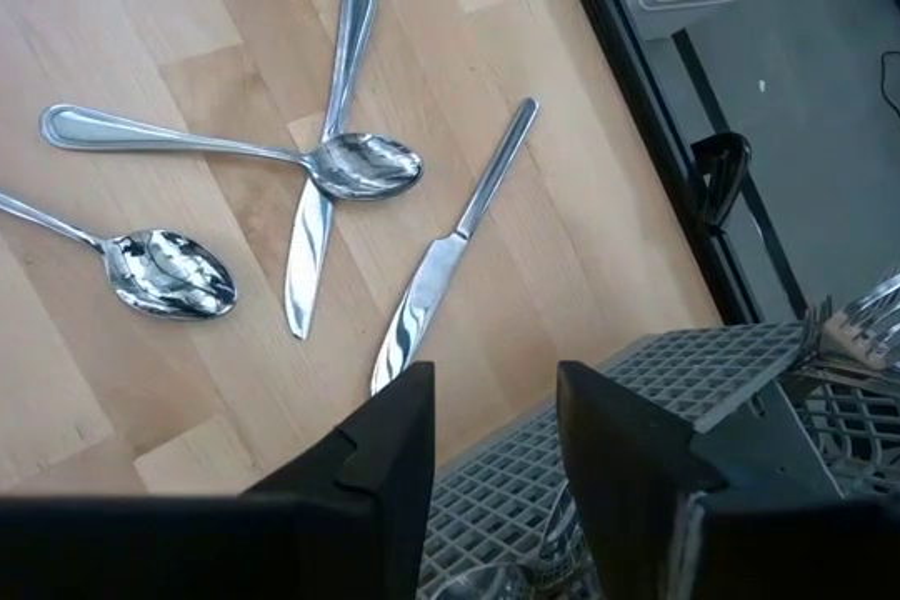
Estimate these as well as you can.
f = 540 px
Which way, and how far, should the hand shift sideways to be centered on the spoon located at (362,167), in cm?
left by 5.6 centimeters
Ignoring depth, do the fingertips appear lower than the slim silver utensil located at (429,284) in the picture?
yes
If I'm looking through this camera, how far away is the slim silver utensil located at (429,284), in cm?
31.7 centimeters
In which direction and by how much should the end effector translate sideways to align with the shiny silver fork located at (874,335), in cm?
right by 16.4 centimeters
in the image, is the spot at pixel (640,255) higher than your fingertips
yes
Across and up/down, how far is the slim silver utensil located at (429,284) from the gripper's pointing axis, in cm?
left by 2.2 centimeters, down by 4.9 centimeters
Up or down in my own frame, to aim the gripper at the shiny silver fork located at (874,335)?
down
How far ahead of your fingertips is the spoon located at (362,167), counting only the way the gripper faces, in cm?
19.6 centimeters
